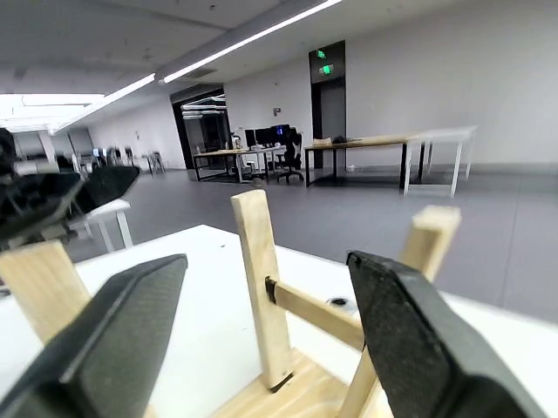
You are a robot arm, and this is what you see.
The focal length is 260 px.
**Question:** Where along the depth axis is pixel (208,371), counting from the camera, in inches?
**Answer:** Approximately 12.3in.

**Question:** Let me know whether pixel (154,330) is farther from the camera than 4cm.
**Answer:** Yes.

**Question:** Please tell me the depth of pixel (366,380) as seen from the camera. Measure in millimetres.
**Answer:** Approximately 178mm.

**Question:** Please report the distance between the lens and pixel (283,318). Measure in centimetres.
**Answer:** Approximately 25.2cm.

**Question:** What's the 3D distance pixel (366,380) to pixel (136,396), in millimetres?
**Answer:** Approximately 159mm.

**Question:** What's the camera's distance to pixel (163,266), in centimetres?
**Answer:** Approximately 8.1cm.

